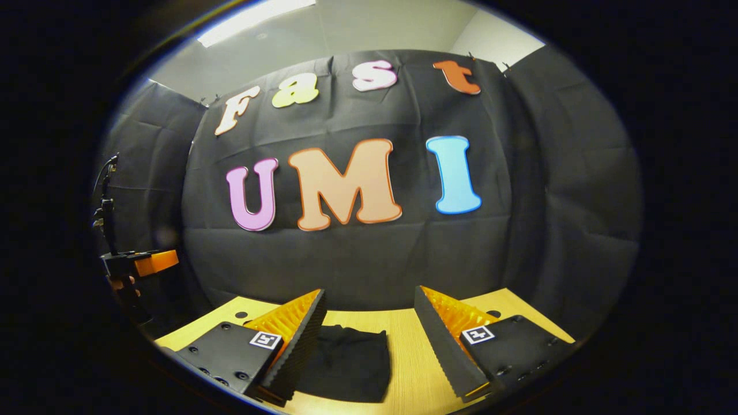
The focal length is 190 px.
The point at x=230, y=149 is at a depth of 63.6 centimeters.
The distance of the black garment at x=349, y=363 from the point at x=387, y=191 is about 56.1 centimeters.
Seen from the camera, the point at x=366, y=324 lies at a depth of 52.3 centimeters.
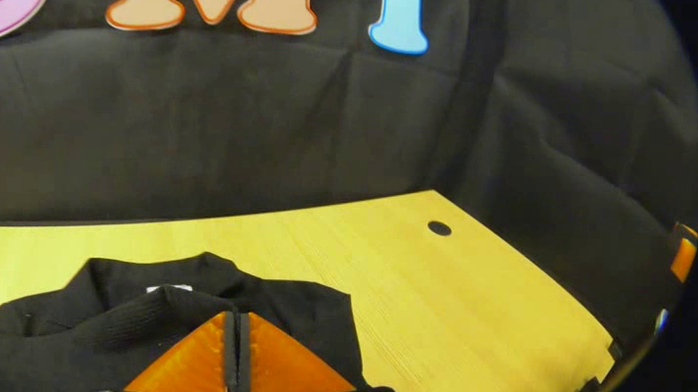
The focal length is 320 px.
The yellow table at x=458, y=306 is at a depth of 41.7 centimeters.
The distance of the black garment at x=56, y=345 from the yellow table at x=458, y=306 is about 49.3 centimeters.
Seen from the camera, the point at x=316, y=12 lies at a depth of 41.3 centimeters.
